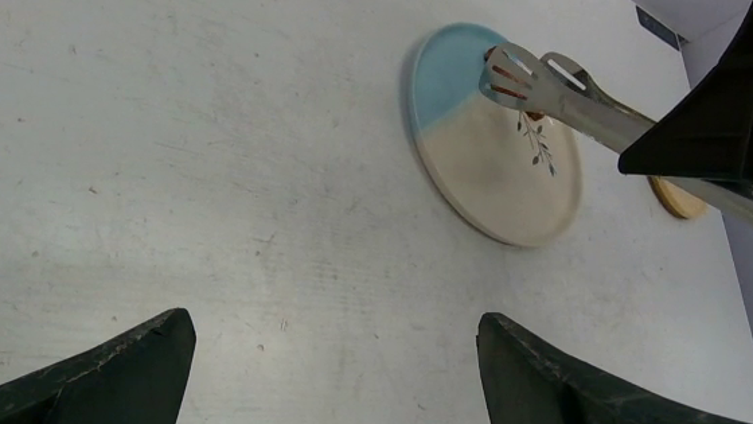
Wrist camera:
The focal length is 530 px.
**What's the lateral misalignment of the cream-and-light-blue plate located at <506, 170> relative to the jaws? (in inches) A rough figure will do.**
5 inches to the right

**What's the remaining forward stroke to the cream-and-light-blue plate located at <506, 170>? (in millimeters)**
270 millimeters

